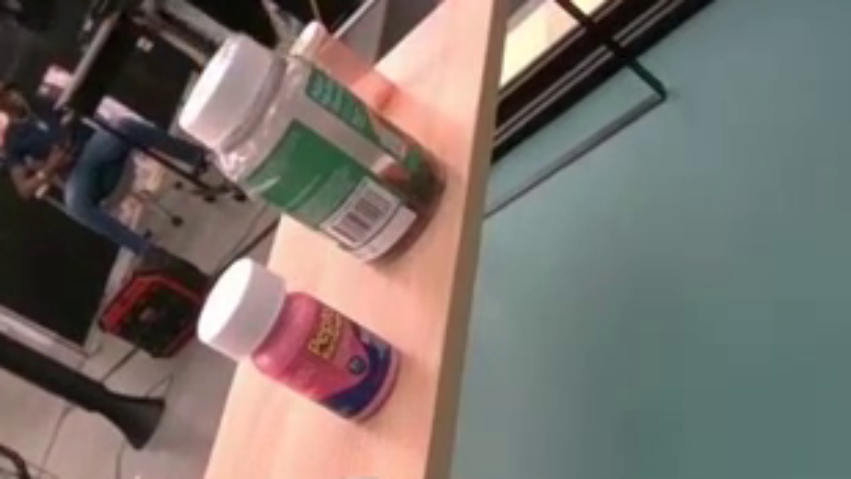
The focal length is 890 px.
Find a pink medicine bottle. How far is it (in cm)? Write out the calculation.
Location: (265, 326)
Opposite edges: (210, 293), (393, 389)
Size in the image = sqrt((393 - 210)**2 + (389 - 293)**2) = 207 px
Physical size ~ 8.6 cm
Depth = focal length * physical size / size in the image = 890 * 8.6 / 207 = 37.0 cm
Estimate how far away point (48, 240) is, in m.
4.248
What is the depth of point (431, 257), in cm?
40.2
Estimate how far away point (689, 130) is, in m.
0.526
